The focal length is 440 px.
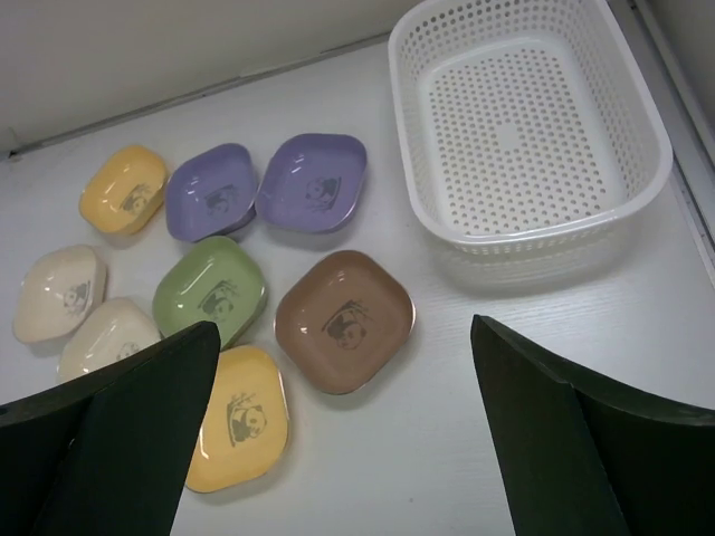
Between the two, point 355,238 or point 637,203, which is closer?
point 637,203

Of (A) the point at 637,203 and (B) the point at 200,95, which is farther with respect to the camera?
(B) the point at 200,95

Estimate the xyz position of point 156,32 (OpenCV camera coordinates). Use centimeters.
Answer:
(-31.2, -36.7, 67.2)

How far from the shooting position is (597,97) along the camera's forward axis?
514 millimetres

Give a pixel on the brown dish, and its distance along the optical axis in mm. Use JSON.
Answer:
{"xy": [344, 319], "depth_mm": 509}

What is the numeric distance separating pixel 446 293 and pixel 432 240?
67 mm

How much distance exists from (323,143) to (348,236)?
5.40 inches

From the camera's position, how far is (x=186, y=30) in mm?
671

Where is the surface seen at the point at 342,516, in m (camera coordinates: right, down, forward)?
(-0.017, 0.242, 0.432)

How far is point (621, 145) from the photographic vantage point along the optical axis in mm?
478

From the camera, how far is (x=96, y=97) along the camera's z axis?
776 millimetres

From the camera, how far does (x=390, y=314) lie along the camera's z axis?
1.615 feet

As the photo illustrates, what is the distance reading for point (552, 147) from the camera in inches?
20.21

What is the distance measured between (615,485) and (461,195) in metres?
0.481

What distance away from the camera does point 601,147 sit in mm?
494

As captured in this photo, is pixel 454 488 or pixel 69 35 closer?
pixel 454 488

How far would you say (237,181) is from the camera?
25.21 inches

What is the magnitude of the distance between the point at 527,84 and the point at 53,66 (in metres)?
0.739
